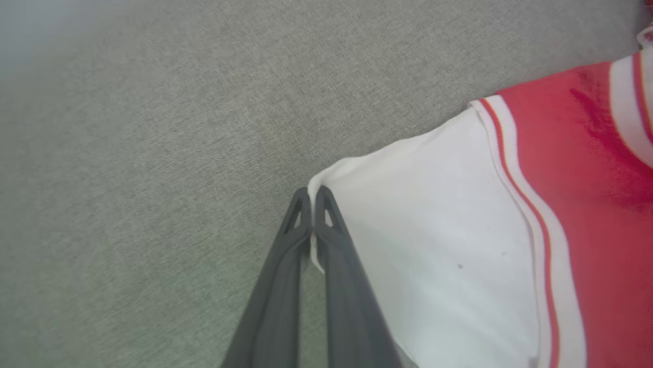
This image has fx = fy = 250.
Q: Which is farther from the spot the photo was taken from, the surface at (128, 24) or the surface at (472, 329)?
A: surface at (128, 24)
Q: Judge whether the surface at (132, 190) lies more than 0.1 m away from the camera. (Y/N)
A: Y
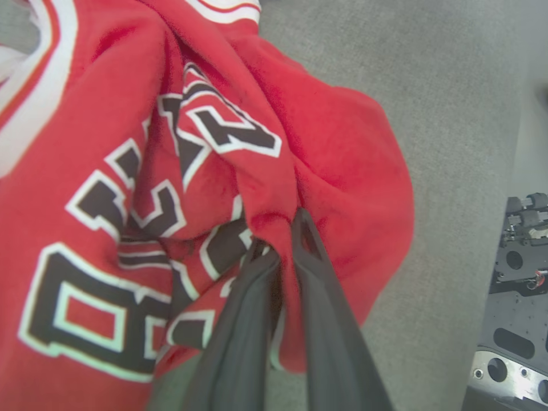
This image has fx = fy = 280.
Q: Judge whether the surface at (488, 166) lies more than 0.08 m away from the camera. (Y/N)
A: Y
